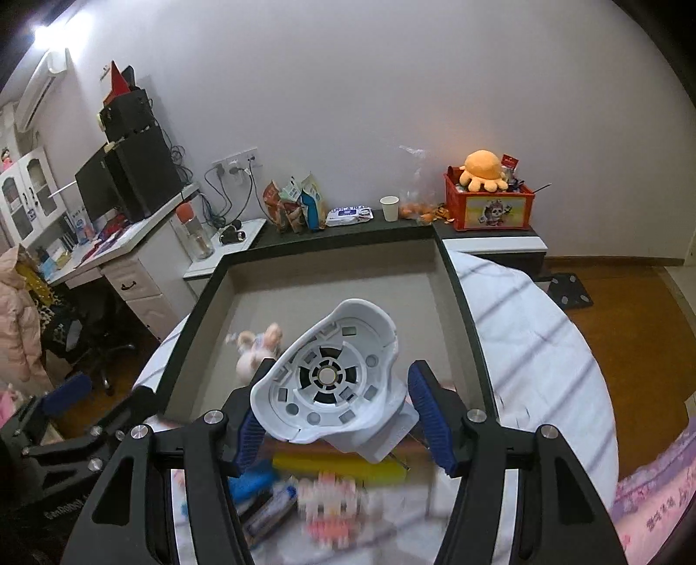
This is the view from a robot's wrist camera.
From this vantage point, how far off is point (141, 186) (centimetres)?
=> 80
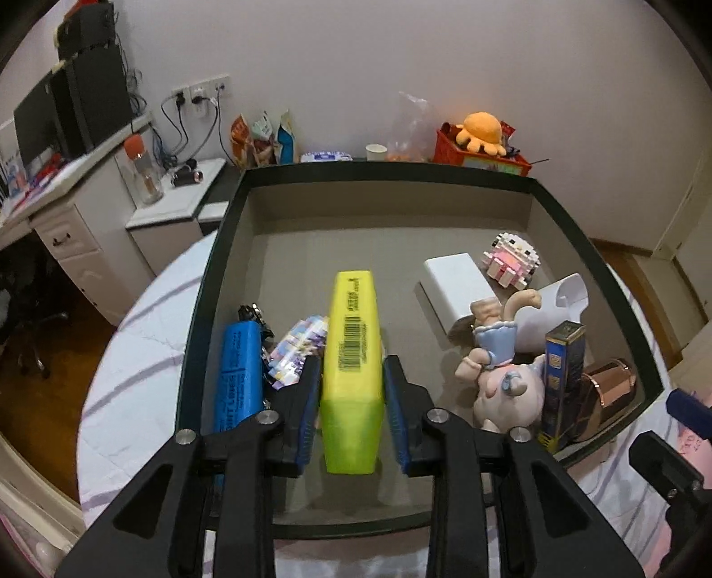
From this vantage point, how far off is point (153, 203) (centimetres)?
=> 75
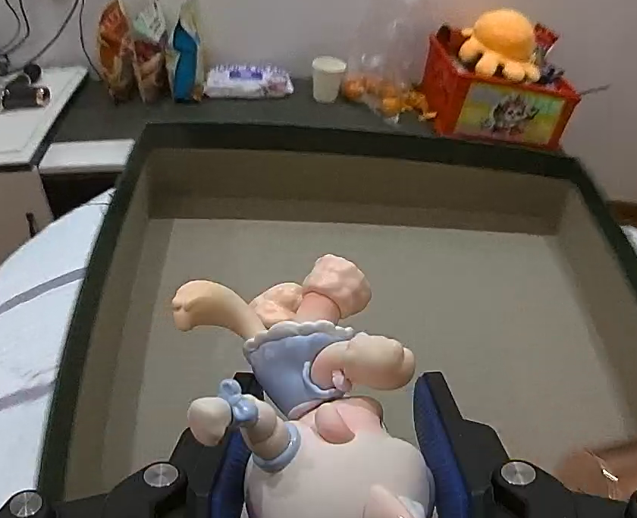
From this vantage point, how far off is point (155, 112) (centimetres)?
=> 93
